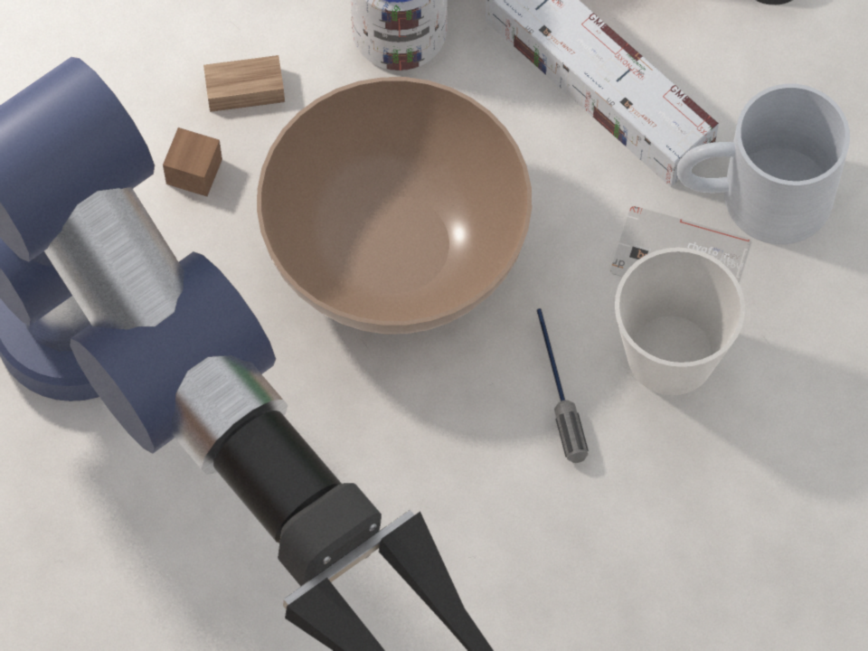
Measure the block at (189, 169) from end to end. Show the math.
Physical size ≈ 4.1 cm
Edges: (183, 189), (201, 134)
Size in pixels = sqrt((201 - 183)^2 + (189 - 134)^2) = 58 px
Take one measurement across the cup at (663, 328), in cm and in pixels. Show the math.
Physical size ≈ 9.4 cm
Edges: (633, 372), (714, 258)
Size in pixels = sqrt((714 - 633)^2 + (372 - 258)^2) = 140 px
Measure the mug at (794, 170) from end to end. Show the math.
Physical size ≈ 8.4 cm
Edges: (737, 126), (833, 201)
Size in pixels = sqrt((833 - 737)^2 + (201 - 126)^2) = 122 px
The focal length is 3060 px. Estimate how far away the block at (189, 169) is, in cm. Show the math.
Distance from the camera = focal length * physical size / size in pixels = 3060 * 4.1 / 58 = 216.3 cm
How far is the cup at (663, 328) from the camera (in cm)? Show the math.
Distance from the camera = focal length * physical size / size in pixels = 3060 * 9.4 / 140 = 205.5 cm
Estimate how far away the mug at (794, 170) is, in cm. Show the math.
Distance from the camera = focal length * physical size / size in pixels = 3060 * 8.4 / 122 = 210.7 cm
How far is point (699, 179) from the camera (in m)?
2.096
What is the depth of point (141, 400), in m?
1.784
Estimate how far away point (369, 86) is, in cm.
208.0
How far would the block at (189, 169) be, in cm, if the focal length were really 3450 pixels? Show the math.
Distance from the camera = focal length * physical size / size in pixels = 3450 * 4.1 / 58 = 243.9 cm
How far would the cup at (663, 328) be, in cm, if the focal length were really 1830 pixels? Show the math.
Distance from the camera = focal length * physical size / size in pixels = 1830 * 9.4 / 140 = 122.9 cm
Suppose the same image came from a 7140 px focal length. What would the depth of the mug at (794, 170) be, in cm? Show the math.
Distance from the camera = focal length * physical size / size in pixels = 7140 * 8.4 / 122 = 491.6 cm
